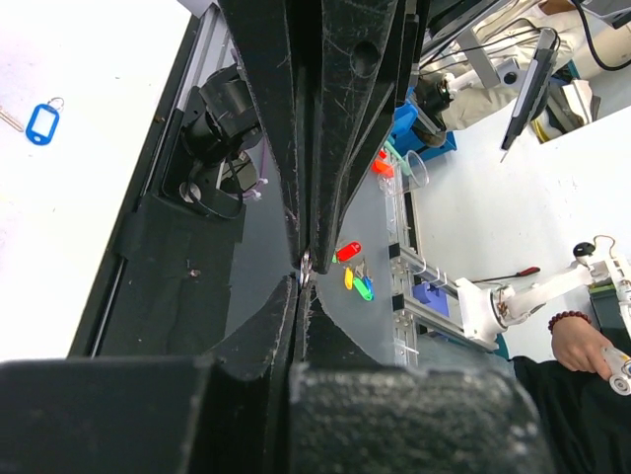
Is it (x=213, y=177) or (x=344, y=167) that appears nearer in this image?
(x=344, y=167)

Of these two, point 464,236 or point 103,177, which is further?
point 464,236

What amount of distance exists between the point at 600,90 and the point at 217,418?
3172 mm

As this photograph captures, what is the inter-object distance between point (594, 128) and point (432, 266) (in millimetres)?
1907

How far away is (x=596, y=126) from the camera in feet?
6.958

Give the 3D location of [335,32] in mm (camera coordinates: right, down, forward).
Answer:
(6, -58, 107)

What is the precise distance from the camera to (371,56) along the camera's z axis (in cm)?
11.2

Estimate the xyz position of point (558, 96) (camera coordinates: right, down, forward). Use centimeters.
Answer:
(150.9, -89.2, 235.9)

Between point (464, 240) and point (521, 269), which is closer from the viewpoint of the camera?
point (521, 269)

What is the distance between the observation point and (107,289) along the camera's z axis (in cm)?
39.1

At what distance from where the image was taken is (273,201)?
0.611 metres

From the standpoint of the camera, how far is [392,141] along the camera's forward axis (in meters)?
1.066

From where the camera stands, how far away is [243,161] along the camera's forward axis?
1.935 ft

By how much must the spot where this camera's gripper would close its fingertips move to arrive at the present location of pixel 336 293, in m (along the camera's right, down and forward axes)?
(0.044, 0.069, 0.494)

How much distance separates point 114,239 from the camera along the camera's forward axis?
0.411 m

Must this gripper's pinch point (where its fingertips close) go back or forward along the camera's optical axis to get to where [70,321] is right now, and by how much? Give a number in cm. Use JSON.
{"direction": "forward", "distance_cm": 20.5}

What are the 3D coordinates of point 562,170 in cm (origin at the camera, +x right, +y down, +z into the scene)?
(141.3, -40.3, 217.6)

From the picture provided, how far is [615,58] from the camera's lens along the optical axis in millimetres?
2326

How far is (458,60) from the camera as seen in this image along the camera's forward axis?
1297mm

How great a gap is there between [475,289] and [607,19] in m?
0.613

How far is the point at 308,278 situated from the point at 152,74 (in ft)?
1.627

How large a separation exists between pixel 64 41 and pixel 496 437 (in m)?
0.564

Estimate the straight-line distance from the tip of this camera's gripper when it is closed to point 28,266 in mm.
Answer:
319

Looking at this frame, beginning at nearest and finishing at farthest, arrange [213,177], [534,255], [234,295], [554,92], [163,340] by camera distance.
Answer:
[163,340]
[234,295]
[213,177]
[534,255]
[554,92]

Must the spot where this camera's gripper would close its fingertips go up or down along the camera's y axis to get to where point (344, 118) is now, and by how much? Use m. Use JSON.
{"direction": "up", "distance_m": 0.056}

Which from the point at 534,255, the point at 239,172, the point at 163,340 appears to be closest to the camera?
the point at 163,340

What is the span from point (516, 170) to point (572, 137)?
332mm
